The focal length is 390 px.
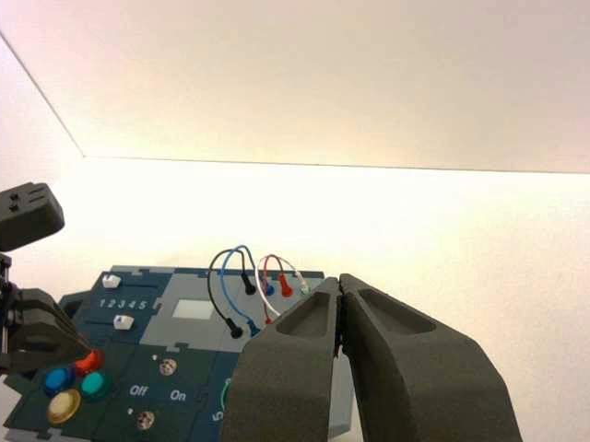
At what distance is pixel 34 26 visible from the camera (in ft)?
2.288

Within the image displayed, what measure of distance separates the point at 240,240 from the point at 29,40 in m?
0.538

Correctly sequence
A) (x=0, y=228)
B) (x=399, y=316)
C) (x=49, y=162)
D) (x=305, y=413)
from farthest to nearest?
(x=49, y=162), (x=0, y=228), (x=399, y=316), (x=305, y=413)

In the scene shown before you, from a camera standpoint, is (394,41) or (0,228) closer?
(0,228)

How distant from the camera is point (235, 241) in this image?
0.630 meters

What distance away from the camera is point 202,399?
1.252ft

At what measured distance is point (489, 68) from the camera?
1.745 feet

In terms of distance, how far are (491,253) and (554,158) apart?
8.36 inches

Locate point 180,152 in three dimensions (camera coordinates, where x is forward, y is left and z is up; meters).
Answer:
(0.820, 0.235, 0.142)

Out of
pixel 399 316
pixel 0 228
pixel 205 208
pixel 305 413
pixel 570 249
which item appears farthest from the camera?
pixel 205 208

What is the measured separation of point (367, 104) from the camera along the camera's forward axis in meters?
0.623

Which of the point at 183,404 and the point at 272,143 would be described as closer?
the point at 183,404

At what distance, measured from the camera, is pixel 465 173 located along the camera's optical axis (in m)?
0.650

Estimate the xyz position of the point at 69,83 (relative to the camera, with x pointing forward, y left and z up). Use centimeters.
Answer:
(77.0, 43.2, 26.5)

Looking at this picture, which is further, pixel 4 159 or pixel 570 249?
pixel 4 159

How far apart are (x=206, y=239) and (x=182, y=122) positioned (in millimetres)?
257

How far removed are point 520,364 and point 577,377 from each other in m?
0.055

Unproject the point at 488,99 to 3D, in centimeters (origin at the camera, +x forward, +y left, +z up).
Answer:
(56.2, -28.5, 17.9)

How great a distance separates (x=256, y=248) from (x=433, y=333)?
0.535 m

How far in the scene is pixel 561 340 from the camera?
42.5 centimetres

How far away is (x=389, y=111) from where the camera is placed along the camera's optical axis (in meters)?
0.621

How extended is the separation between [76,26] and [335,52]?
0.443 metres

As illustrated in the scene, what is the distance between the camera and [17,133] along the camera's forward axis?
766 millimetres
